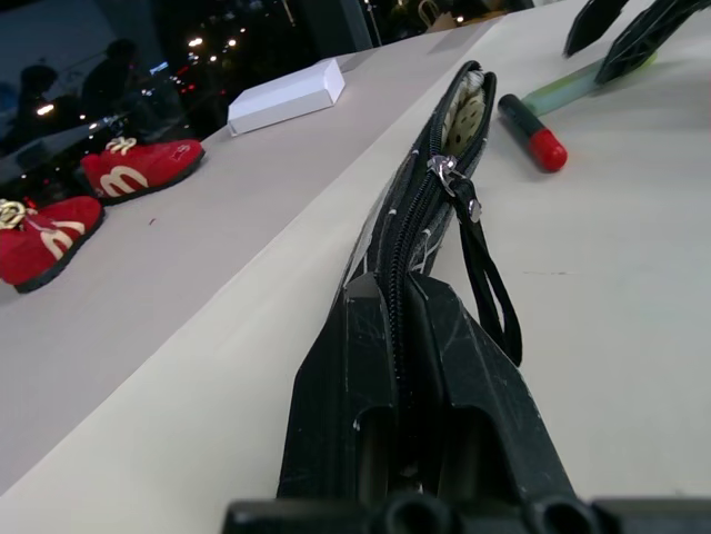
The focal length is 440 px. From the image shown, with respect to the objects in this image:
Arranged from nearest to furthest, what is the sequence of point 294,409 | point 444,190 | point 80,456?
point 294,409
point 444,190
point 80,456

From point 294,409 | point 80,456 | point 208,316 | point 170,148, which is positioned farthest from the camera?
point 170,148

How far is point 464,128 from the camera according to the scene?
157mm

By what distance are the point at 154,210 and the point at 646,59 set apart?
510 mm

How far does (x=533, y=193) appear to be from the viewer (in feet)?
0.890

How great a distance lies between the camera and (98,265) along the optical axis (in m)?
0.459

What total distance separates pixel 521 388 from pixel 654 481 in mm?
110

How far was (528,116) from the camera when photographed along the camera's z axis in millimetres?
318

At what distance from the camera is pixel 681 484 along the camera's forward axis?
0.429 ft

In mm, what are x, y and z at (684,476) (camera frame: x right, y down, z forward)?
(102, 66, 132)

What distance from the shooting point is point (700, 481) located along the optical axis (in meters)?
0.130

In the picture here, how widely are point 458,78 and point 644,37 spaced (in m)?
0.230

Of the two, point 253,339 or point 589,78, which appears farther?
point 589,78

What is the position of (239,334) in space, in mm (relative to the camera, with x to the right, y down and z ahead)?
(-70, 43, 268)

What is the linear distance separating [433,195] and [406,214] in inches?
0.54

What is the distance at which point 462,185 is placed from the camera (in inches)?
5.17

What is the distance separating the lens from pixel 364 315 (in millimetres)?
75

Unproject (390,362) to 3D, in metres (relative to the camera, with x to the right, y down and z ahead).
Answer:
(0.006, 0.015, 0.067)

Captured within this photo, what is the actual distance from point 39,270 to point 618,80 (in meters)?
0.577

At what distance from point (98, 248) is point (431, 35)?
616mm

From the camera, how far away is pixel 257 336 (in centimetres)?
26.0

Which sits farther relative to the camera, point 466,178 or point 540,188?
point 540,188
